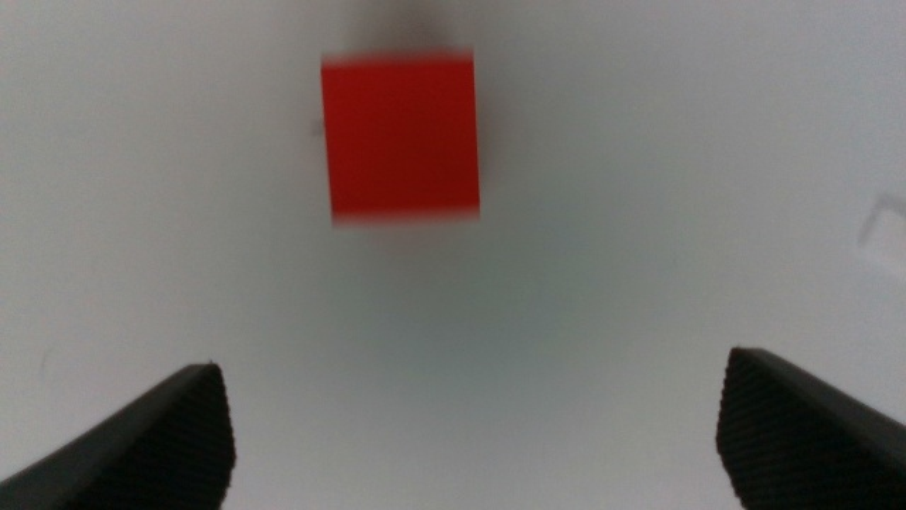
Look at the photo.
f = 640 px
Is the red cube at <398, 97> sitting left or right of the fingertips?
Left, judging by the image.
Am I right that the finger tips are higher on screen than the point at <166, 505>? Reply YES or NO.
YES.
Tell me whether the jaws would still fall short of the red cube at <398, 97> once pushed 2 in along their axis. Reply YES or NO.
YES
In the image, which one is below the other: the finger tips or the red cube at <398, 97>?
In the image, the finger tips are below the red cube at <398, 97>.
